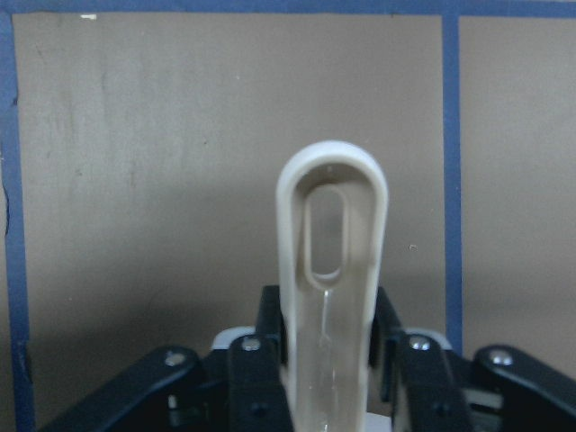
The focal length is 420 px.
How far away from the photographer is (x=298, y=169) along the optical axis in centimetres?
12.6

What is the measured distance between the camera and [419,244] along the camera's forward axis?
0.232 meters

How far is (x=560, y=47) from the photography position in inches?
9.36

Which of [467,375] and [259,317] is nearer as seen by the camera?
[467,375]

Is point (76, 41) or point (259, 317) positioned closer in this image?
point (259, 317)

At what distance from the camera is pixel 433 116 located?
23.2 centimetres

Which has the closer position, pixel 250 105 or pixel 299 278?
pixel 299 278

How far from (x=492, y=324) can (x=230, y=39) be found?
215 millimetres

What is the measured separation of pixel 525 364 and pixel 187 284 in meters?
0.167

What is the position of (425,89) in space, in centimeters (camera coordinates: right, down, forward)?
(7.4, -7.0, 23.2)

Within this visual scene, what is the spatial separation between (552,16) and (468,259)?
0.486 ft

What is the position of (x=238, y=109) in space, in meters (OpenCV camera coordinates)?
(-0.029, -0.057, 0.226)

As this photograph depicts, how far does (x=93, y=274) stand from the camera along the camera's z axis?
22.1 cm

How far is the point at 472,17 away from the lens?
23.4 centimetres

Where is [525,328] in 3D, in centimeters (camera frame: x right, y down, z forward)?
(13.2, 6.4, 23.6)

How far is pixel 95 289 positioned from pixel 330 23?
0.192 m

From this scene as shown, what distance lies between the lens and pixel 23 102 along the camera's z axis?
0.219 metres

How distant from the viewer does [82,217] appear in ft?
0.726

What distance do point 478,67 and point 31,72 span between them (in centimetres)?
24.4

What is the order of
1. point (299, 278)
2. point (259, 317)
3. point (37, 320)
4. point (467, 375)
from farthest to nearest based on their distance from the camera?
point (37, 320) > point (299, 278) > point (259, 317) > point (467, 375)

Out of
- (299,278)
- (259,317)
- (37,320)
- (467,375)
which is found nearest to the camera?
(467,375)

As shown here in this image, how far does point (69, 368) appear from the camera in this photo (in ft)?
0.720

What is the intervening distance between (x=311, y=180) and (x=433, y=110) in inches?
5.14
